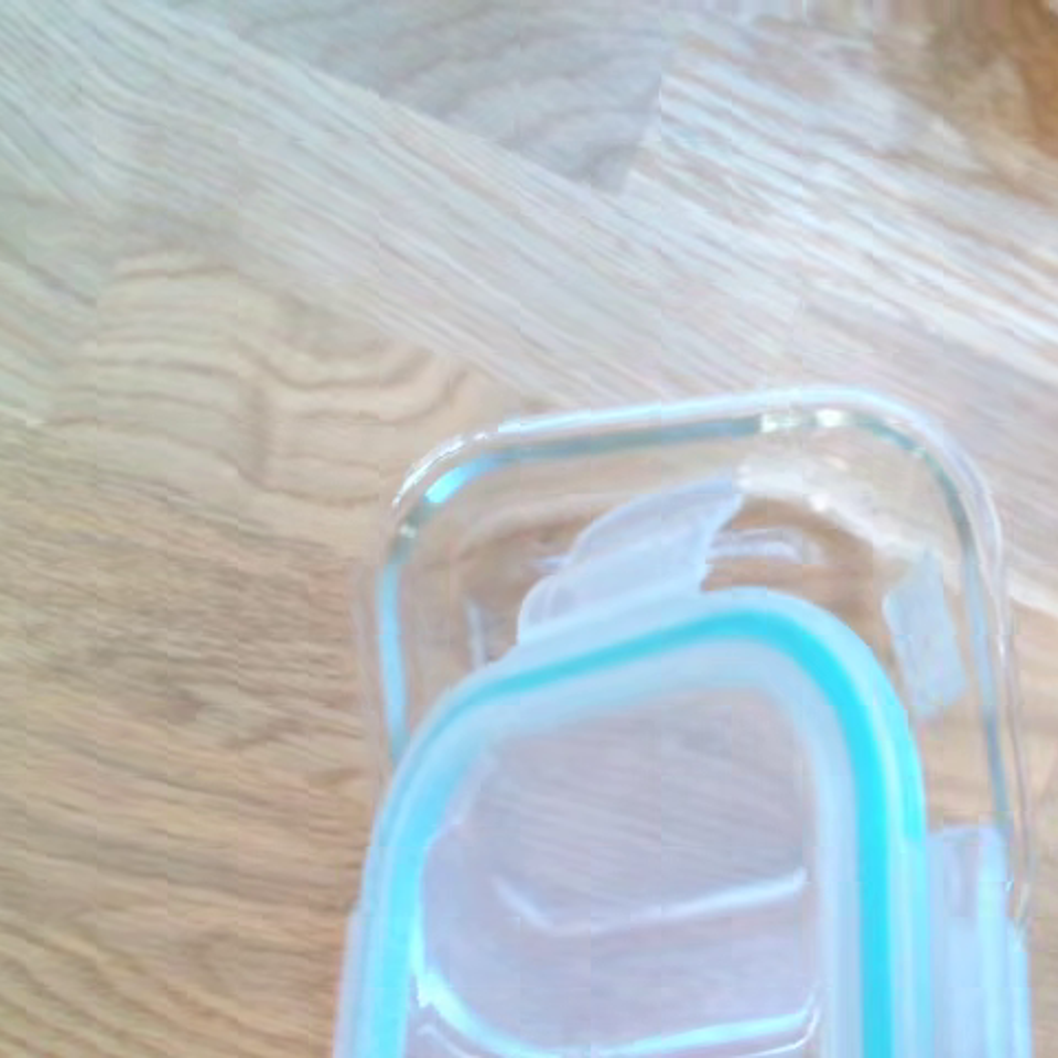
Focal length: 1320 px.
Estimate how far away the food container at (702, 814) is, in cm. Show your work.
Physical span ~ 15.2 cm
Edges: (373, 724), (1015, 724)
Span in the image = 1015 - 373 = 642 px
Distance = focal length * physical span / span in the image = 1320 * 15.2 / 642 = 31.3 cm
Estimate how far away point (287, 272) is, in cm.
30.7
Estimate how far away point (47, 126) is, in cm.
30.4
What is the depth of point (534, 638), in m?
0.311
